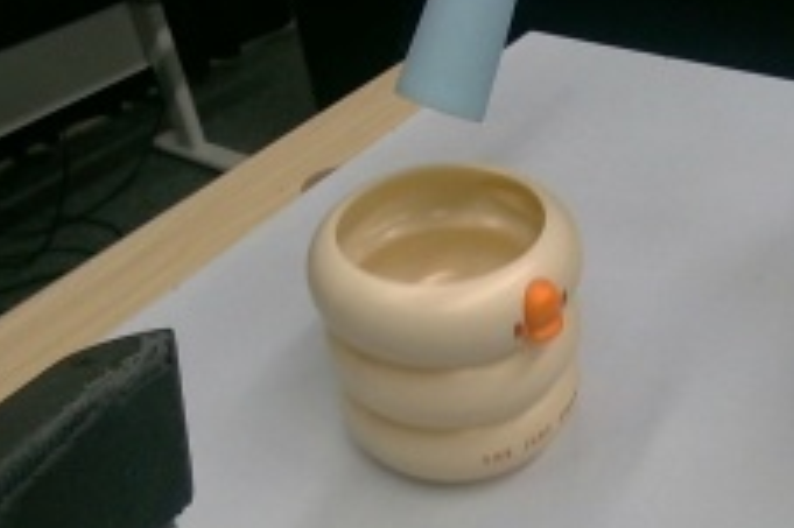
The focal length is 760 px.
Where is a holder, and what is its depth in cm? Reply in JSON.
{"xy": [449, 319], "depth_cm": 25.1}
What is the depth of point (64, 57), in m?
1.60
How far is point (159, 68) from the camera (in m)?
1.76
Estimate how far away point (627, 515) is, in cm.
29.7
